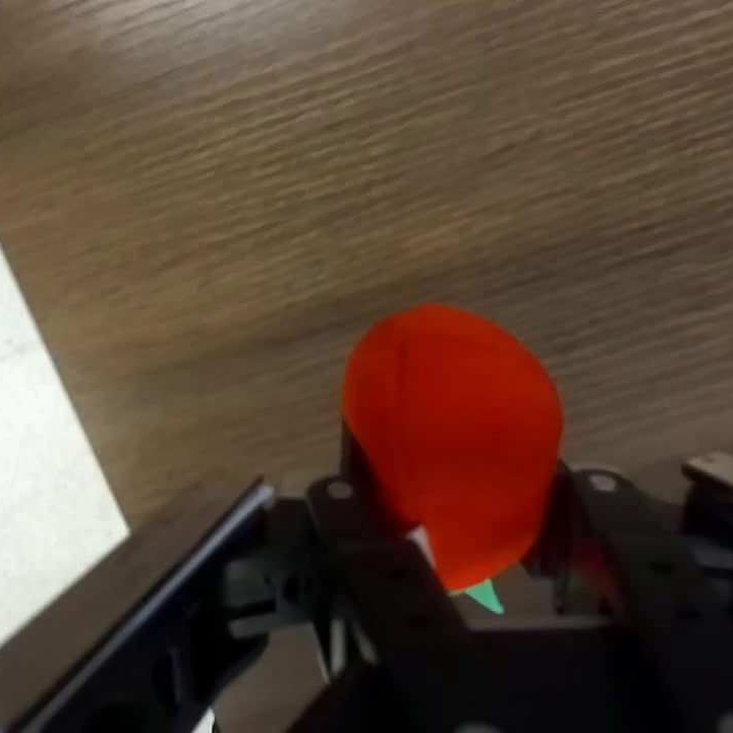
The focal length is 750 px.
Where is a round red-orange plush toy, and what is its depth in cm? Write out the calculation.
Position in the image: (453, 418)
Edge pixels: (375, 476), (557, 396)
Size in the image = sqrt((557 - 375)^2 + (476 - 396)^2) = 199 px
Physical size ≈ 3.7 cm
Distance from the camera = focal length * physical size / size in the image = 750 * 3.7 / 199 = 13.9 cm
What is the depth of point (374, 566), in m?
0.10
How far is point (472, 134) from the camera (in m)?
0.19
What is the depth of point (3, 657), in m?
0.09
